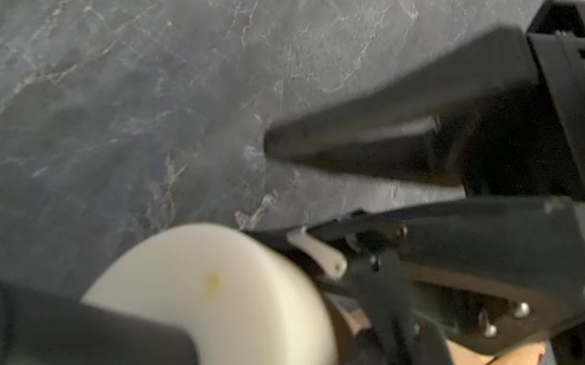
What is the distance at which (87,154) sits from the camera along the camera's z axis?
6.69 inches

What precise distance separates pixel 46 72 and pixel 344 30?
5.63 inches

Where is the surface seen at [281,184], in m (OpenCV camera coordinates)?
(-0.003, 0.000, 0.208)

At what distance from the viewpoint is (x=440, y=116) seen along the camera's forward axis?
0.119m

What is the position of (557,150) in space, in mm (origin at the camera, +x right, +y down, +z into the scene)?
(62, -6, 103)

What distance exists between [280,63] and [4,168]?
0.362 feet

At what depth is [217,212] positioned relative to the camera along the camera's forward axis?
0.191 metres

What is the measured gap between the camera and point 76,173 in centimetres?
16.7

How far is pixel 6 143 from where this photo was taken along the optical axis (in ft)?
0.521

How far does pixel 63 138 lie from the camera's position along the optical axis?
0.548ft

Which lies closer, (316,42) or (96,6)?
(96,6)

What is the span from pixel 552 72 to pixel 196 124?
13.2cm

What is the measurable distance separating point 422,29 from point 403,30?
0.85 inches

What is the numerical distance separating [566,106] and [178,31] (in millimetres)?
150

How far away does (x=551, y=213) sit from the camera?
9.2 cm

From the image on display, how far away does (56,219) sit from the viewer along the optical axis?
0.163 metres

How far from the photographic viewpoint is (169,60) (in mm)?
192

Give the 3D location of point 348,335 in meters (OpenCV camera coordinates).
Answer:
(0.011, 0.024, 0.088)

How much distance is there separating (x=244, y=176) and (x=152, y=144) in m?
0.037
